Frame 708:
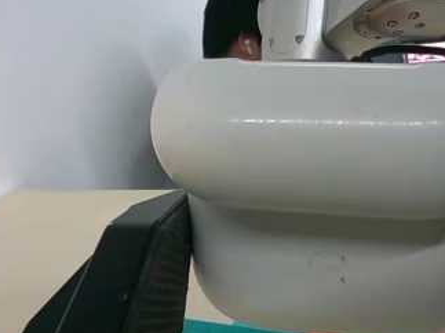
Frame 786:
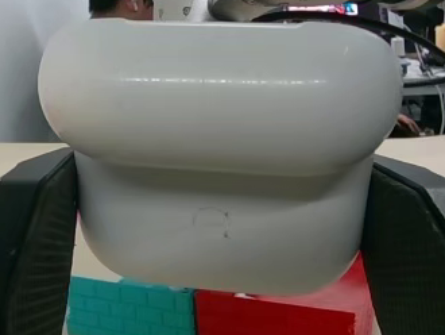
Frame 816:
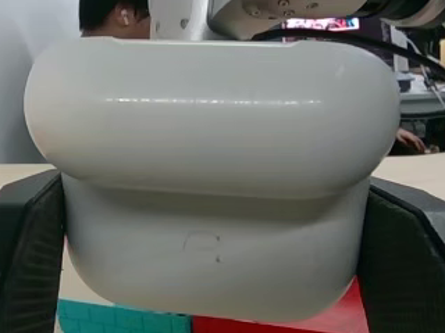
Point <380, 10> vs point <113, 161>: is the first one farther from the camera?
yes
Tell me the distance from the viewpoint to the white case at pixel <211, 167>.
approx. 7.8 cm
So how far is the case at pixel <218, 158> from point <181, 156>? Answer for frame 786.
approx. 0.6 cm
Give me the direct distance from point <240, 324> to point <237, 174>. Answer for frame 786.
approx. 18.9 cm
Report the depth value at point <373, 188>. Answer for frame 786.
approx. 9.1 cm
